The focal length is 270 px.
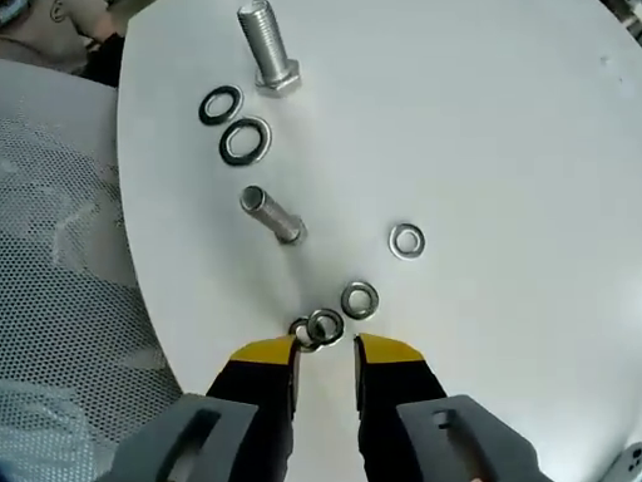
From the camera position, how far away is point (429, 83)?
14.8 centimetres

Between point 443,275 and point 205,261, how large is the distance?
0.135 meters

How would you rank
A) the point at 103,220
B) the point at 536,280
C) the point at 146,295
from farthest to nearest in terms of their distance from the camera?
the point at 103,220 → the point at 146,295 → the point at 536,280

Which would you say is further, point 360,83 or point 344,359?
point 360,83

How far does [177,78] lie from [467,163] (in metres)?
0.239

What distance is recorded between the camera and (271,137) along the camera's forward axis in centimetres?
15.3

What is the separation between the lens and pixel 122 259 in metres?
0.182

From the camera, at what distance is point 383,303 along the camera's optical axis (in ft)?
0.436

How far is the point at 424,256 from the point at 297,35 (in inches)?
7.56

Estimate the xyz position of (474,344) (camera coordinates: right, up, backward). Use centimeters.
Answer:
(8.6, -6.0, -12.3)

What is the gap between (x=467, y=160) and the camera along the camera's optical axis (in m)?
0.138

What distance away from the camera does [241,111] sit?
0.523 feet

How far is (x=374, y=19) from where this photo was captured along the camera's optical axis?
6.43 inches

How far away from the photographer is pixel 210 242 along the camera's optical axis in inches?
5.81

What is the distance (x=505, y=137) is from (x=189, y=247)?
0.219 metres

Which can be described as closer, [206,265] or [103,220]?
[206,265]

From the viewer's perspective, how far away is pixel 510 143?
0.448 ft

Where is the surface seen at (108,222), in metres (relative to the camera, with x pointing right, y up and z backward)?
(-0.188, 0.011, -0.179)

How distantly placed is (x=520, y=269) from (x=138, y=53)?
42.0 cm

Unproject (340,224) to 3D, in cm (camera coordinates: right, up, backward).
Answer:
(1.0, 0.9, -14.1)

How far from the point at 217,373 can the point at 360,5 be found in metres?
0.310

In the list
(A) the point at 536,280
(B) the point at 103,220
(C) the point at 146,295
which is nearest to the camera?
(A) the point at 536,280

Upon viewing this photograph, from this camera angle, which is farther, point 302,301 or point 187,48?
point 187,48
